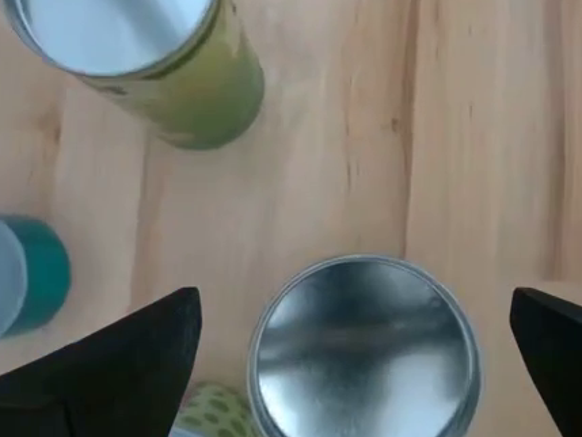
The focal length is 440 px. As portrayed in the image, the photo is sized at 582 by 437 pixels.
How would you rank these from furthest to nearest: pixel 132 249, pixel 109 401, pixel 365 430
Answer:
1. pixel 132 249
2. pixel 365 430
3. pixel 109 401

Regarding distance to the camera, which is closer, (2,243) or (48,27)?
(48,27)

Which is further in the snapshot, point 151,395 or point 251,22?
point 251,22

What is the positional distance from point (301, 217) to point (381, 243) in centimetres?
4.3

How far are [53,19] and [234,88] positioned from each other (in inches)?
2.68

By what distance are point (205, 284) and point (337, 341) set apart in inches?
4.58

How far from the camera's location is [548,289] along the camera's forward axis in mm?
214

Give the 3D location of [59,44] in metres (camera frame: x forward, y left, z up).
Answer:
(0.140, 0.070, 0.053)

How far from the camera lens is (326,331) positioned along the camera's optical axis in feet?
0.419

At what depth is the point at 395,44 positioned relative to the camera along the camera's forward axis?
230 millimetres

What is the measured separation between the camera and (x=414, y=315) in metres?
0.125

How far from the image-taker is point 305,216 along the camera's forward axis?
227 millimetres

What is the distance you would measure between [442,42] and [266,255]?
145 mm

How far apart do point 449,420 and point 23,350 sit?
215 millimetres

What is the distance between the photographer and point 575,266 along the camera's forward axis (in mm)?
213

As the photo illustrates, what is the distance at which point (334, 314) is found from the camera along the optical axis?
0.128 meters

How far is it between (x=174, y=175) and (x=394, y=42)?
13.5 cm

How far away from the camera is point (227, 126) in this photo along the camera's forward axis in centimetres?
21.3

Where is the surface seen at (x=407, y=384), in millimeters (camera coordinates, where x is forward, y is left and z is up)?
(124, -34, -48)

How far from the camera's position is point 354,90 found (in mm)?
230

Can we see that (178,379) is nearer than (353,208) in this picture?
Yes

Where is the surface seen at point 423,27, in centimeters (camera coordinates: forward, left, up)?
(22.9, -7.0, 10.0)

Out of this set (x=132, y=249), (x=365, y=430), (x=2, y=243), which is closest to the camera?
(x=365, y=430)
